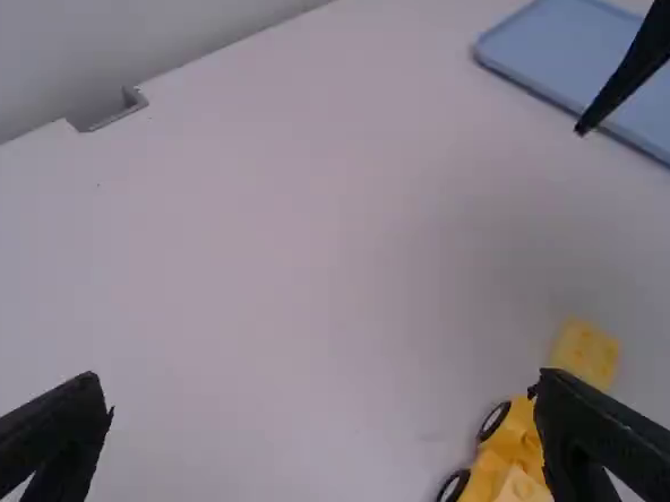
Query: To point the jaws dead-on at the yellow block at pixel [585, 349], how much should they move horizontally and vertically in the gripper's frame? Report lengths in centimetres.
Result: The alignment correction needed for the yellow block at pixel [585, 349] in the tool frame is 16.9 cm to the right and 11.6 cm down.
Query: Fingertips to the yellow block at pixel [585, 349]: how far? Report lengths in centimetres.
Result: The separation between the fingertips and the yellow block at pixel [585, 349] measures 25.3 cm.
